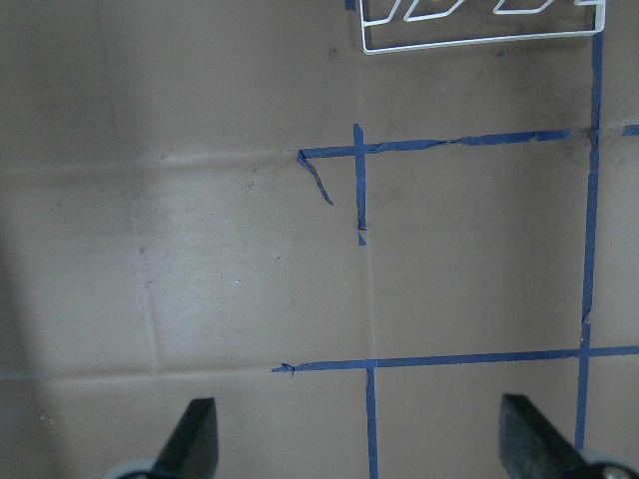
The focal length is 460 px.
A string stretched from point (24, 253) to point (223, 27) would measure 33.3 centimeters.
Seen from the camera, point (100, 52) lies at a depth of 47.1 centimeters.
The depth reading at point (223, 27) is 46.3 centimeters.
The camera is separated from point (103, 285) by 52.5 centimeters.
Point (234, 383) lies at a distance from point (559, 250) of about 39.3 centimeters.
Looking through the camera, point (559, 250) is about 49.6 centimeters away.
